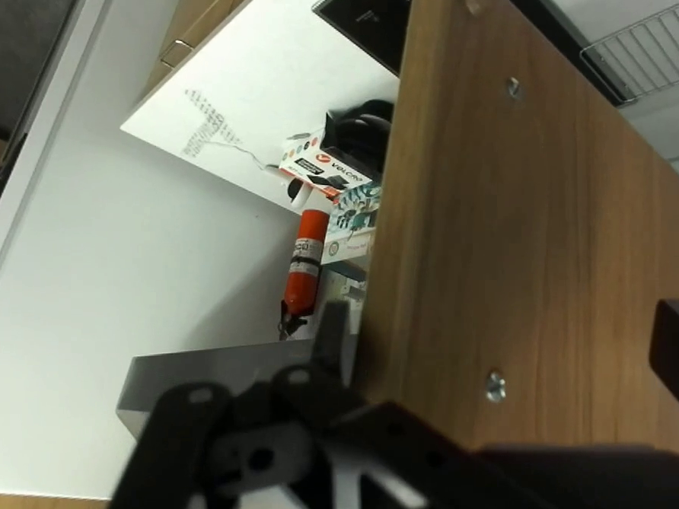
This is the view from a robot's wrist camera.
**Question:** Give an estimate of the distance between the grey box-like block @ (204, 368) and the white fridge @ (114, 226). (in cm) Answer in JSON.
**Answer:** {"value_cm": 82.8}

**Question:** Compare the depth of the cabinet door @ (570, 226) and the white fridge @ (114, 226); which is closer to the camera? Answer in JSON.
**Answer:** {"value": "cabinet door"}

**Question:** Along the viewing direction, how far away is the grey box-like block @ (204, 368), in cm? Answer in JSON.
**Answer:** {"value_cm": 69.5}

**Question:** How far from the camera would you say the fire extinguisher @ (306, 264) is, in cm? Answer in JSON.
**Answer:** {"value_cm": 152.3}

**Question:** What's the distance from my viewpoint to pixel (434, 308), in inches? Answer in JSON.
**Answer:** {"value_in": 5.7}

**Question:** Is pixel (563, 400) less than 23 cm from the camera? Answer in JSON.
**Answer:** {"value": true}

